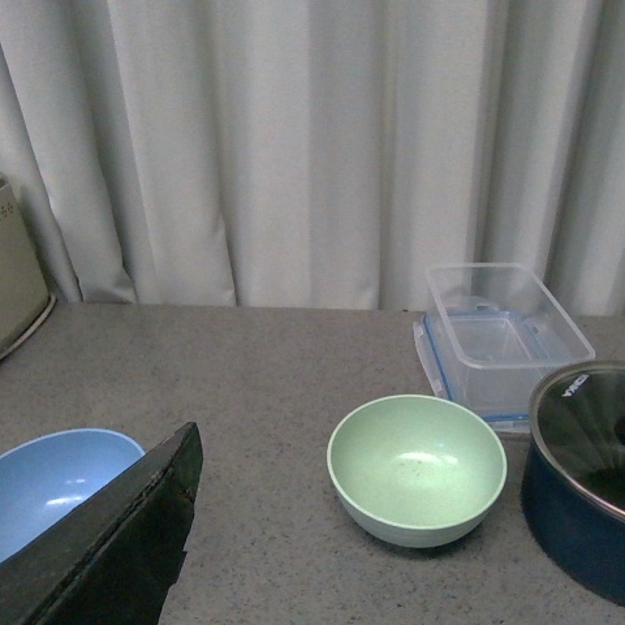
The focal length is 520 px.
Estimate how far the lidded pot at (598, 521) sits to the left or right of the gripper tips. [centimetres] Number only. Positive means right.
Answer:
13.8
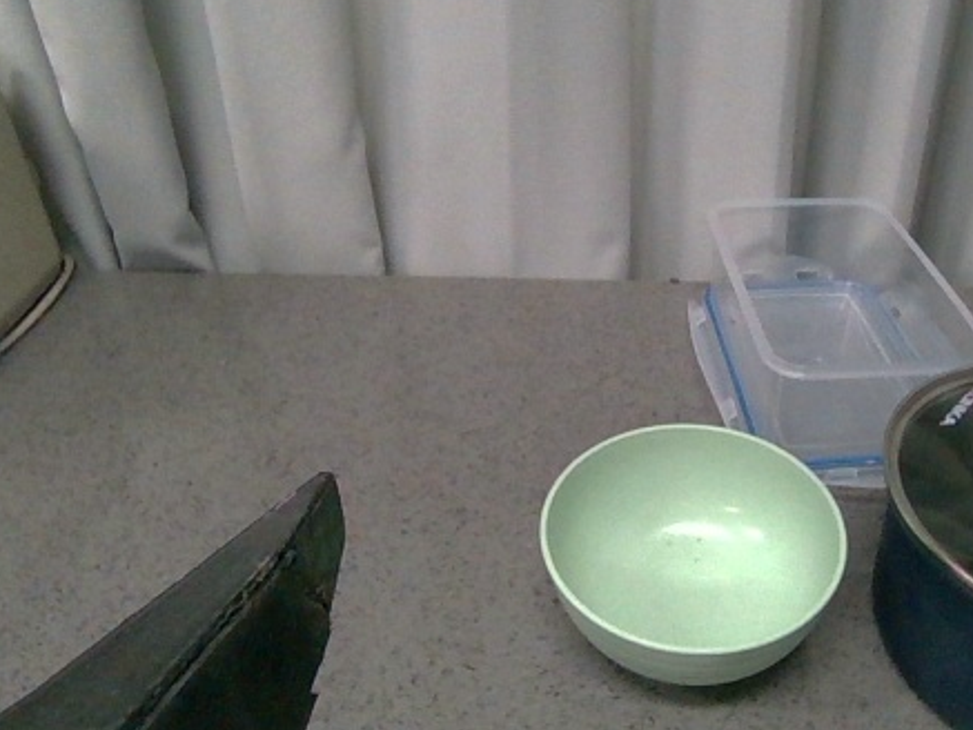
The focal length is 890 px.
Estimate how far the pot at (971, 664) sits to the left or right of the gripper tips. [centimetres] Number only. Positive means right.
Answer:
12.9
